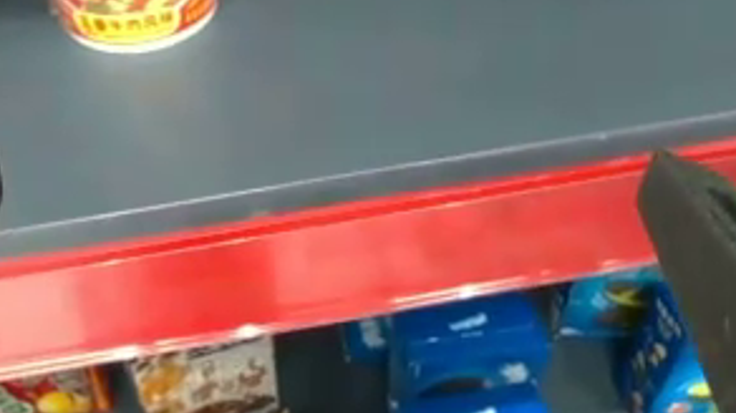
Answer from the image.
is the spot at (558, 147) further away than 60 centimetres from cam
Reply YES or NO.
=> NO
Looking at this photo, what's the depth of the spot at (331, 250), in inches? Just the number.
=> 10.4
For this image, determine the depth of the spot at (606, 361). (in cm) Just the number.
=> 66.4
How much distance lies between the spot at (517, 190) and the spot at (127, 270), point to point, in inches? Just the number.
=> 5.0
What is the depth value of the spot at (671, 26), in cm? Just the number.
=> 32.8
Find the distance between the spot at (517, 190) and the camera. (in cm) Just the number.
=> 27.5
